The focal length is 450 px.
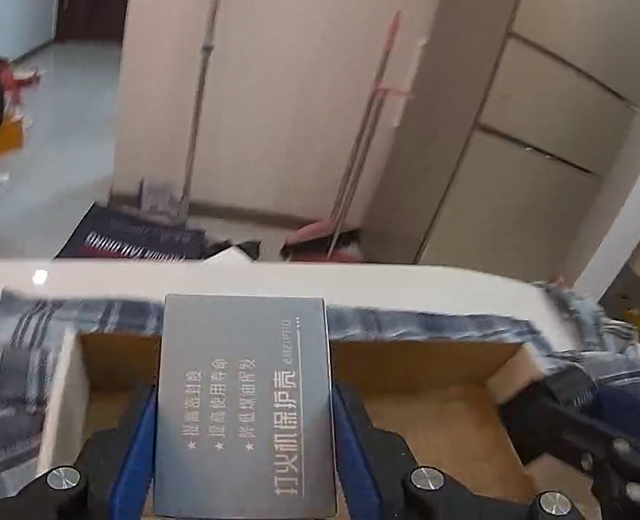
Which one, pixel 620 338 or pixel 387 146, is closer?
pixel 620 338

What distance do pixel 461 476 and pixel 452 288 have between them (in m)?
0.178

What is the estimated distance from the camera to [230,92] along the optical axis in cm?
133.9

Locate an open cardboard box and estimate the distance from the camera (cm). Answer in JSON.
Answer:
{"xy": [434, 361], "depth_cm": 22.5}

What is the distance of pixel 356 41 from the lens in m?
1.308

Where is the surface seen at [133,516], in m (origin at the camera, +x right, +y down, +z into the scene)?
(-0.035, 0.051, 0.072)

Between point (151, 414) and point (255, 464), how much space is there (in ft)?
0.096

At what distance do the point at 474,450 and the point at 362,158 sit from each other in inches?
45.35

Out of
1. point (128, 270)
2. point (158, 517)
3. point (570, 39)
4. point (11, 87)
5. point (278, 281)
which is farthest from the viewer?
point (11, 87)

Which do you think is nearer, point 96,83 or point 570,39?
point 570,39

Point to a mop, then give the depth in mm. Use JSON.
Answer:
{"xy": [210, 36], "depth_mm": 1192}

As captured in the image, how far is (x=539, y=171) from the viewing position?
111.5cm

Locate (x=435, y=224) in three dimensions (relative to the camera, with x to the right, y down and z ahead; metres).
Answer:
(0.320, -0.098, 1.196)

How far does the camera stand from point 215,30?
1.211m

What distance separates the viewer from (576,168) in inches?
44.24

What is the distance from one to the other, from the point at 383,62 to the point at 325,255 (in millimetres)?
658

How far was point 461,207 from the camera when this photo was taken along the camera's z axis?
1.170m

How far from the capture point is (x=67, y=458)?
12.9 centimetres

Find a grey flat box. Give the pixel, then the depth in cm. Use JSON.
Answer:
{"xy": [244, 405], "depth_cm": 11.0}

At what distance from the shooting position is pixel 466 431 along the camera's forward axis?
0.228 meters

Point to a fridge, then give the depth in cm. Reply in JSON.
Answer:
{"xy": [549, 65], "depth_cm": 93.3}
